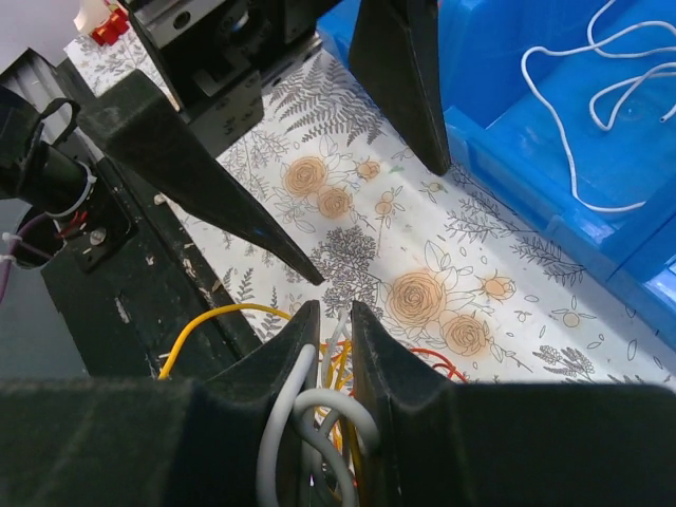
Could you tell me how far apart point (304, 395) and point (498, 51) really are? No need to be exact. Say it as you would aloud.
Answer:
two hundred sixty-one millimetres
What distance separates point (498, 51) from the camera? No need to be exact. Say it as you would aloud.
Answer:
two hundred fifty-eight millimetres
Point (383, 265) is less than 540 millimetres from camera, true?
Answer:
yes
